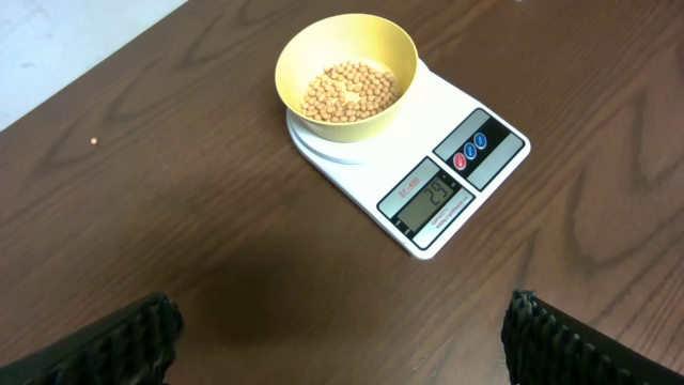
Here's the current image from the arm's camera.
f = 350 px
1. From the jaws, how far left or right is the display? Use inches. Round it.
right by 3 inches
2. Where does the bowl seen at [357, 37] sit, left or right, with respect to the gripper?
right
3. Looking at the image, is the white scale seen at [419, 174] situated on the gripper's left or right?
right
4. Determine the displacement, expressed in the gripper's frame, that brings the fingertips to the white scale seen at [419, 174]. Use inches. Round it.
right by 3 inches, down by 2 inches, forward by 8 inches
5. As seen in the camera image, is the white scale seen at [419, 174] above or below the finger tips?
above
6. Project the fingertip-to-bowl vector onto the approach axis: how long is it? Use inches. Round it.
~11 inches
